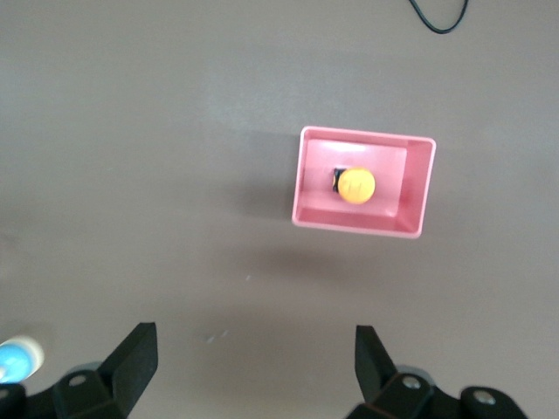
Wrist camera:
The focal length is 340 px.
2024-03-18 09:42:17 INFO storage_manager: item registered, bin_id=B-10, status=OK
Distance of the pink box located at <421, 188> from the lens? I need it in metres. Reply in plain English. Answer: Close to 0.37m.
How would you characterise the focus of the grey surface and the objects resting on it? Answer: Slightly soft
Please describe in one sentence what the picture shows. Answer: A pink rectangular container holding a yellow and black object rests on a grey surface, with black gripper fingers at the bottom edge, a blue and white object at the lower left and a dark cable at the top.
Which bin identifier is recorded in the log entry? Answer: B-10
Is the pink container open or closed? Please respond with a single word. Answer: Open
